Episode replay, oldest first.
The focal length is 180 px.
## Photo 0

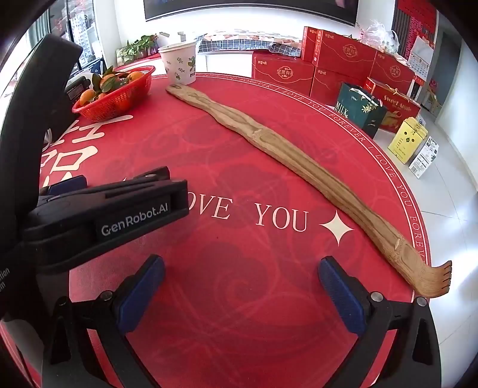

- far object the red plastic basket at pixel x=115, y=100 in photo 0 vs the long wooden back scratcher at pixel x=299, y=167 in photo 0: the red plastic basket
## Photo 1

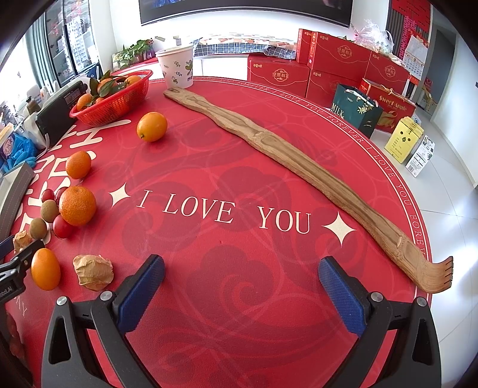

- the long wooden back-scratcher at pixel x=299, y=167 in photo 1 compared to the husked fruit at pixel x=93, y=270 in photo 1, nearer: the husked fruit
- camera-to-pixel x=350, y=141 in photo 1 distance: 19.5cm
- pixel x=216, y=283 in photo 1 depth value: 10.7cm
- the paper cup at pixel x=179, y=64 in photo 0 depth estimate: 24.0cm
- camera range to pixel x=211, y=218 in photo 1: 13.3cm
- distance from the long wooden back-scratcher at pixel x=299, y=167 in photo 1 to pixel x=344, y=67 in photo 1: 126.9cm
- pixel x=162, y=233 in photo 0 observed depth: 12.5cm
